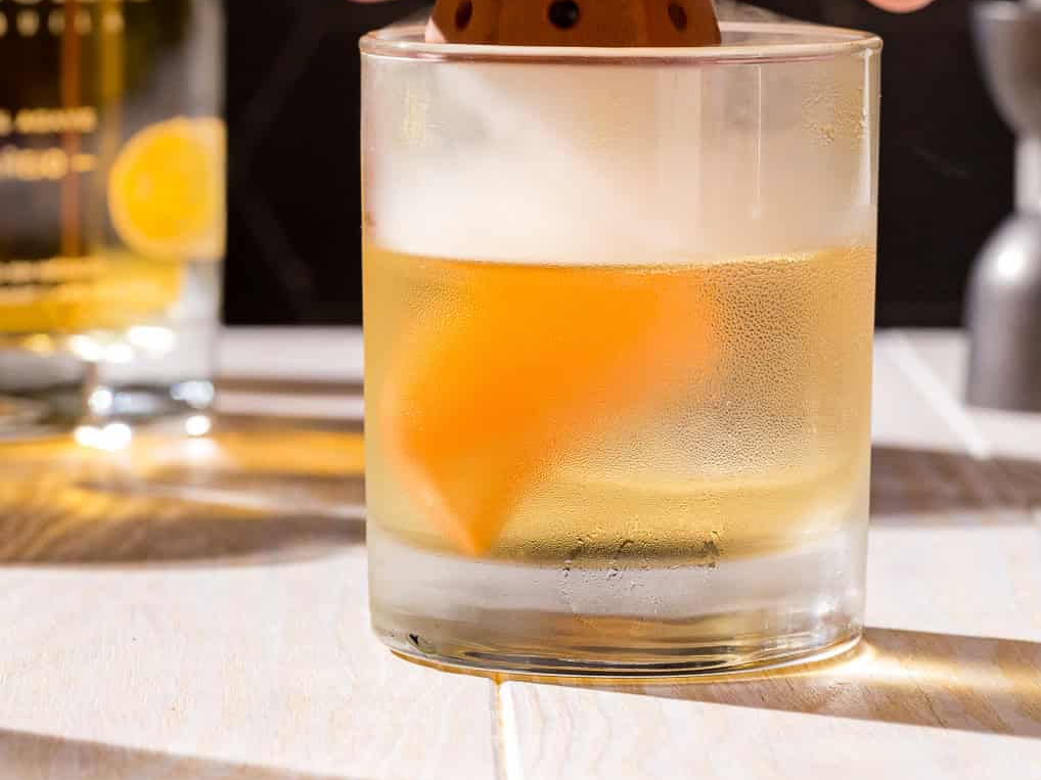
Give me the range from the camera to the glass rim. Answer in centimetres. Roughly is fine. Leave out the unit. 49
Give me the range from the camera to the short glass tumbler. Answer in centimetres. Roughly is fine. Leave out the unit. 48
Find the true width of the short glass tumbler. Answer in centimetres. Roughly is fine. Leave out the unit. 8
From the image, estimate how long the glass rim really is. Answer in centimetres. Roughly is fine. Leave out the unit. 8
